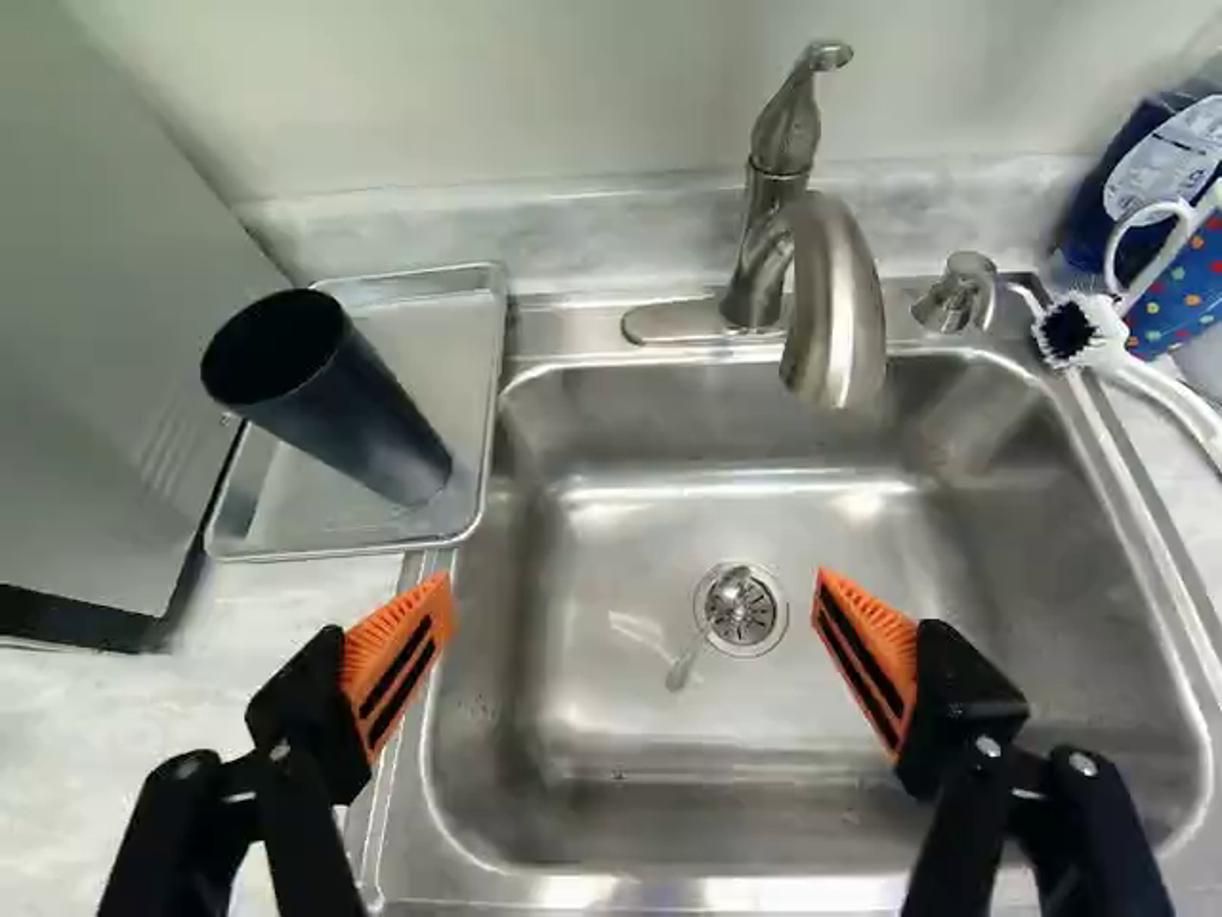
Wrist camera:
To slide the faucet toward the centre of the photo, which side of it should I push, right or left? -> right
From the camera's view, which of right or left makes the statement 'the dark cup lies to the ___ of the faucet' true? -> left
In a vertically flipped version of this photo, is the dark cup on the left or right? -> left
